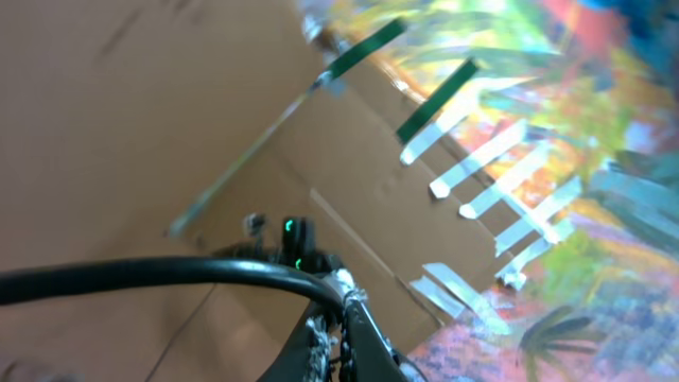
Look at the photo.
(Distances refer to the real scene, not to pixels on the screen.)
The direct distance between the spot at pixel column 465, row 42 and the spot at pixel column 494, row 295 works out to 77cm.
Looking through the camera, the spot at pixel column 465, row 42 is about 102cm away.
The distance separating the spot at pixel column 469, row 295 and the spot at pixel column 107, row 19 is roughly 109cm.
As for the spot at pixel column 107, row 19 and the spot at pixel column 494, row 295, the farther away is the spot at pixel column 494, row 295.
